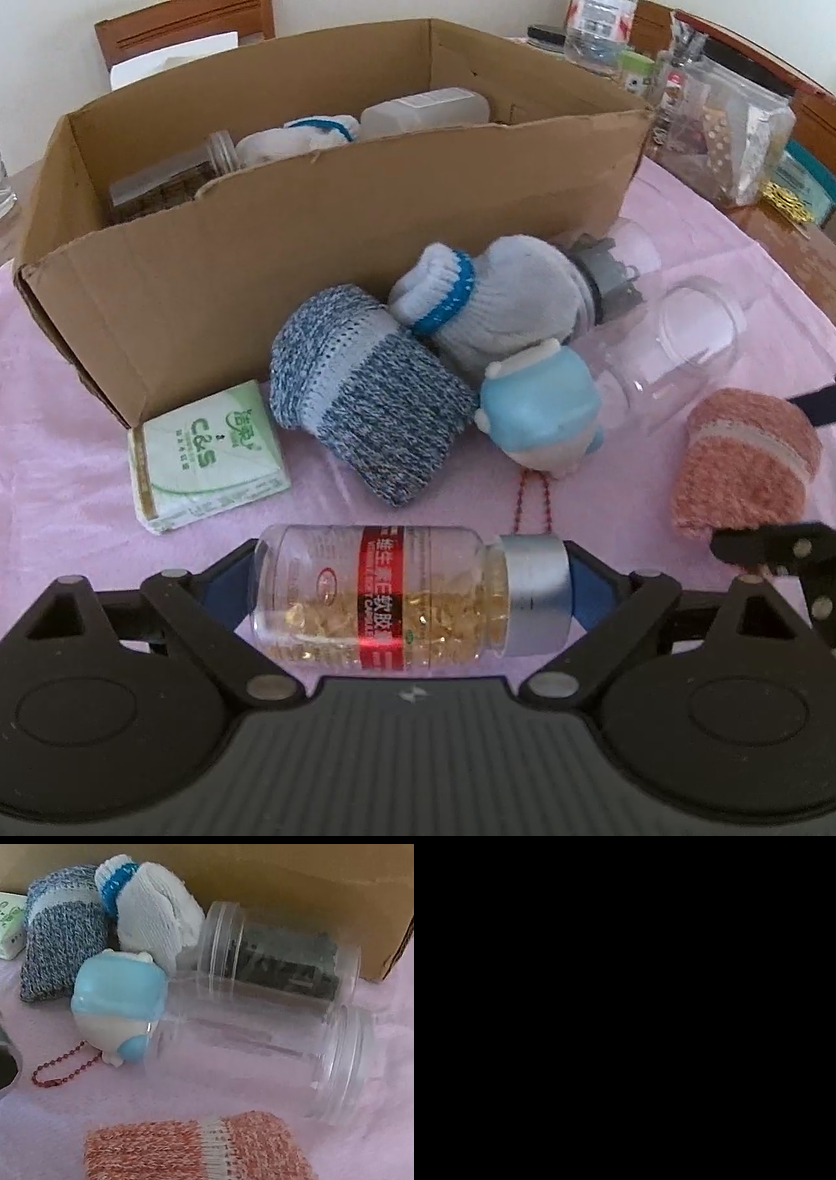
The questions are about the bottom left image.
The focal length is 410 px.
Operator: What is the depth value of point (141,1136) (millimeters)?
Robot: 133 mm
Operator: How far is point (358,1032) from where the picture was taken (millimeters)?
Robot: 154 mm
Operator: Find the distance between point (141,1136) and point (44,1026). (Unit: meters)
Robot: 0.114 m
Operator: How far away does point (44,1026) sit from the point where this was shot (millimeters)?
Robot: 217 mm
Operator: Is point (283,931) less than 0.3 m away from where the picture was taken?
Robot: Yep
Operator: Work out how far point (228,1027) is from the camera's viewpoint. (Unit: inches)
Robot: 6.6 in
